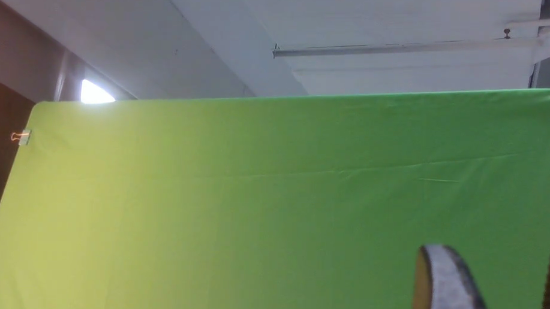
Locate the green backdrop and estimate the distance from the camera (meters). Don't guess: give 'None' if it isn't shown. [284, 215], 0.86 metres
